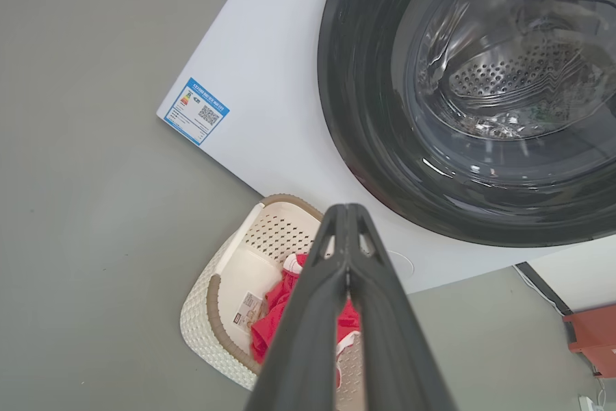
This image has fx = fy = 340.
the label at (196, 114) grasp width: 7.2 cm
